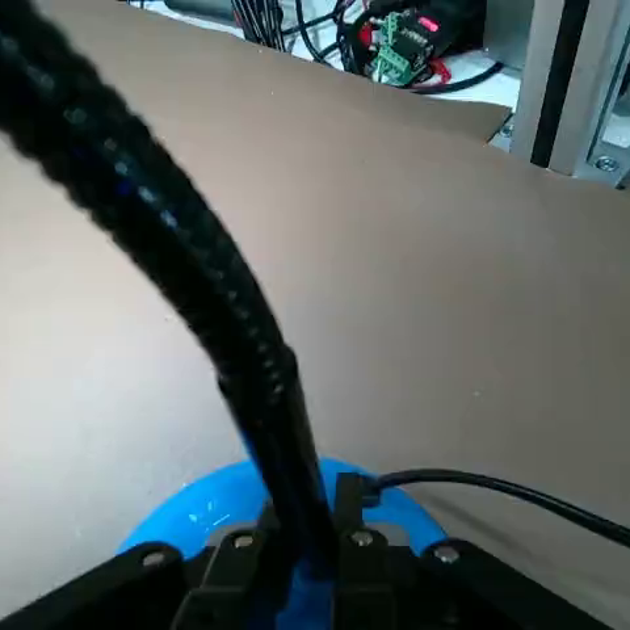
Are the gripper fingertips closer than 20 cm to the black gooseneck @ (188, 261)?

yep

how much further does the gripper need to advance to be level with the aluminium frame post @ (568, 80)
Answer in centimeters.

roughly 9.9 cm

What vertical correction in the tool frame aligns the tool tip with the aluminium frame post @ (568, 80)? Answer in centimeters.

15.5 cm up

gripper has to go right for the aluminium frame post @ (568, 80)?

yep

